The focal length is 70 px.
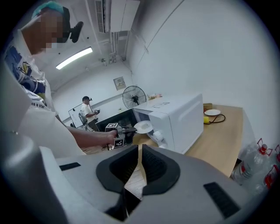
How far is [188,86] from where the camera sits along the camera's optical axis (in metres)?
0.829

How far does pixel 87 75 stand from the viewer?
227.4 centimetres

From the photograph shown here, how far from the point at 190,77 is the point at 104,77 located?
3.087m

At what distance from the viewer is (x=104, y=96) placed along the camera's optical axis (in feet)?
8.642

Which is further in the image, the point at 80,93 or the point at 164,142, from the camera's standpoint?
the point at 80,93

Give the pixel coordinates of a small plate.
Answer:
[212, 112]

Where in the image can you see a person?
(87, 111)

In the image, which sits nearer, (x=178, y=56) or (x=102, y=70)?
(x=178, y=56)

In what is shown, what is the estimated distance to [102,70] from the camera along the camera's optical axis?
2464 mm

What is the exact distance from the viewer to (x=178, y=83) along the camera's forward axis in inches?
38.57

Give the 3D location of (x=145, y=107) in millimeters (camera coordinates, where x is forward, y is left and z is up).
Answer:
(383, -31, 25)

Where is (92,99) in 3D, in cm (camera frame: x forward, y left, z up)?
(248.1, 203.7, 54.5)

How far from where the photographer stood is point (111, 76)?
8.619 ft

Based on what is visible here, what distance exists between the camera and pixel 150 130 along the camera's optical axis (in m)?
0.421

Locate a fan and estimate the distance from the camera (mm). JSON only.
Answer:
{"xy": [133, 95], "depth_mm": 1897}

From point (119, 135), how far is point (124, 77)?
120.69 inches

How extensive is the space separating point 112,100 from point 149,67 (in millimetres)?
2043

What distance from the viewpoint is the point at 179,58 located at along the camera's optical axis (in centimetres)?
74.1

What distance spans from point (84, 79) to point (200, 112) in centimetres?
370.6

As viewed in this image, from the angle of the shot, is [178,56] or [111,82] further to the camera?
[111,82]
